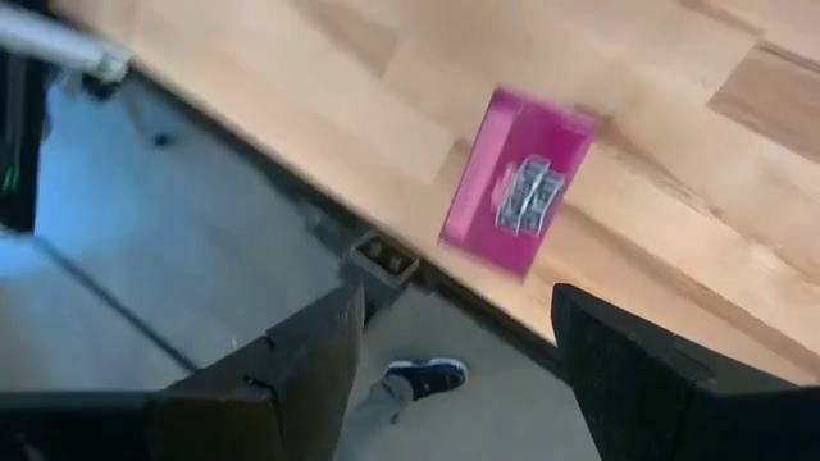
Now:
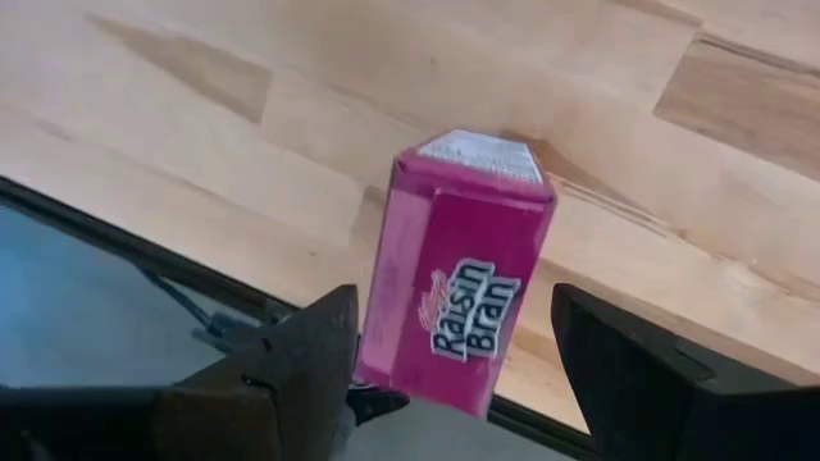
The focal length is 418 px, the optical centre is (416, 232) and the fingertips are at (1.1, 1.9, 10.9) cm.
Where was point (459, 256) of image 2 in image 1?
[528, 153]
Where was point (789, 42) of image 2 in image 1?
out of view
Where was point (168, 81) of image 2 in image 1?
[320, 36]
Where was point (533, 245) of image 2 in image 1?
[576, 157]
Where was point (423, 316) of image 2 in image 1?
[494, 197]
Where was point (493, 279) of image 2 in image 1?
[547, 172]
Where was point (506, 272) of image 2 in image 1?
[557, 167]
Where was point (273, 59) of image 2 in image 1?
[403, 28]
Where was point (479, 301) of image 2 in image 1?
[535, 189]
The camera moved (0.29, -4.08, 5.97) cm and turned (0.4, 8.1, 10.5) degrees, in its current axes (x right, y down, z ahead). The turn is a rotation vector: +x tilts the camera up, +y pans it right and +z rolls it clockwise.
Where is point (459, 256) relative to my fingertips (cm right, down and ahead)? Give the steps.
Same point in image 1: (528, 153)
Lens distortion: small
With the camera's turn undone = (528, 153) rotated by (-0.4, -8.1, -10.5) degrees = (451, 145)
Parallax in y = 145 − 256 = -111 px
Pixels from centre = 145 − 232 = -87 px
Depth = (focal length × move down − pixels from centre × move ahead) / parallax = (418 × (-4.08) − (-87) × 5.97) / (-111) = (-1705.44 − (-519.39)) / (-111) = -1186.05 / (-111) = 10.7 cm
Right of the camera = (x − centre x) × depth / focal length = (459 − 416) × 10.7 / 418 = 1.1 cm
Down from the camera = (y − centre y) × depth / focal length = (256 − 232) × 10.7 / 418 = 0.6 cm
From the fingertips = (right, down, depth) − fingertips = (1.1, 0.6, 10.7) − (1.1, 1.9, 10.9) = (0.0, -1.3, -0.2) cm
Would closing now pinch that exact spot? maybe
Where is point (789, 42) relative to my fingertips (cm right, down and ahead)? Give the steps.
Same point in image 1: out of view, so can't triangulate
Depth by eye ≈ 18.2 cm
Right of the camera ≈ 16.4 cm
Down from the camera ≈ -8.4 cm
From the fingertips = (right, down, depth) − fingertips = (16.4, -8.4, 18.2) − (1.1, 1.9, 10.9) = (15.3, -10.3, 7.3) cm
Would closing now pinch that exact spot? no
